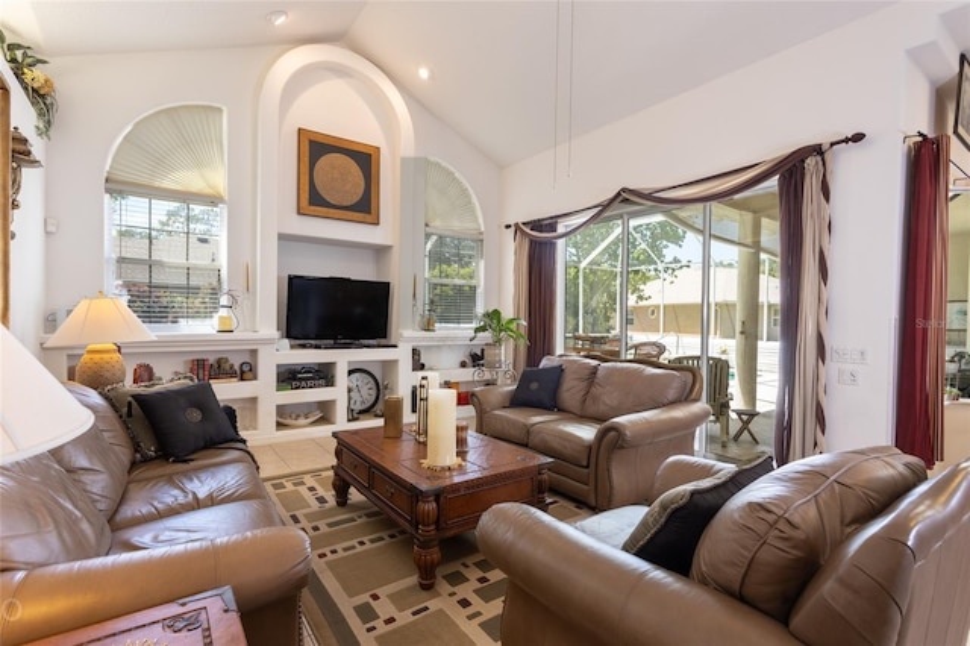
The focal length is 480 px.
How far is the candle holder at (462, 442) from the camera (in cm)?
276.3
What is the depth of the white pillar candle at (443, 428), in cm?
237.3
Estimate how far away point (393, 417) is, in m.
2.943
